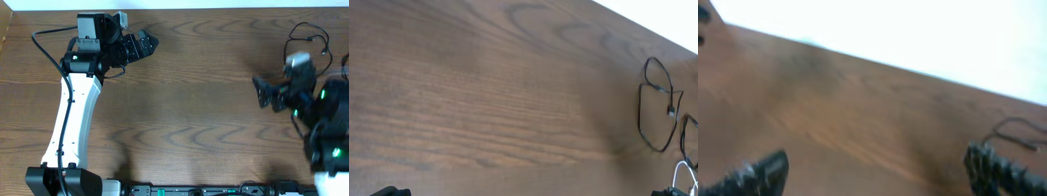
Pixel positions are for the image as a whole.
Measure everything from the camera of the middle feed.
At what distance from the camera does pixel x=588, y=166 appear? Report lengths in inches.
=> 19.1 inches
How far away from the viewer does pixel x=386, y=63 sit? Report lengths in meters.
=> 0.315 meters
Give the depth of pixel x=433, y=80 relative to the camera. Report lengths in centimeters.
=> 34.3 centimeters
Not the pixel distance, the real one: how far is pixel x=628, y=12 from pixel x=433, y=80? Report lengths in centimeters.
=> 51.0 centimeters
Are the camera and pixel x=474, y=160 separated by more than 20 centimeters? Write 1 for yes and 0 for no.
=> 1
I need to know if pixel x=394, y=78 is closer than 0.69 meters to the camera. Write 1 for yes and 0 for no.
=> 1
